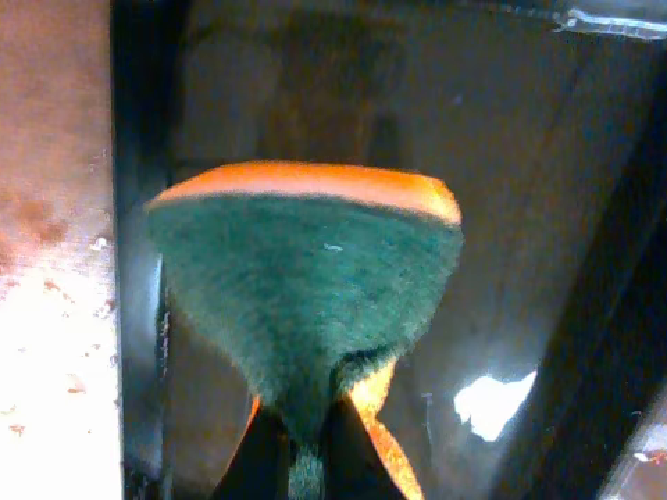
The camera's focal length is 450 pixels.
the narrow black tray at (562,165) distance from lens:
16.5cm
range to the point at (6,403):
20.6cm
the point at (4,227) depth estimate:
17.3cm
